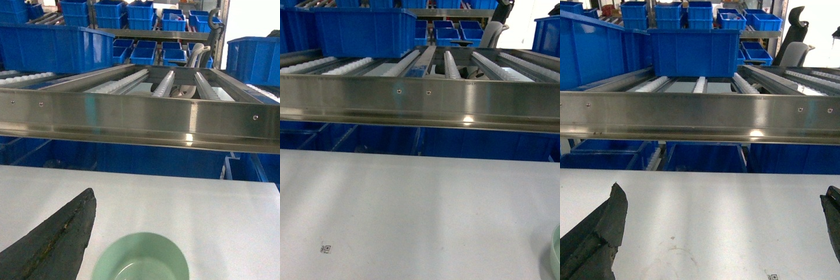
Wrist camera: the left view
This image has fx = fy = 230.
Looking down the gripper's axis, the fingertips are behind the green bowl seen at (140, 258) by 13.9 centimetres.
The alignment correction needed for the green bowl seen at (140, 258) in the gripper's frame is 5.8 centimetres left and 25.4 centimetres down.
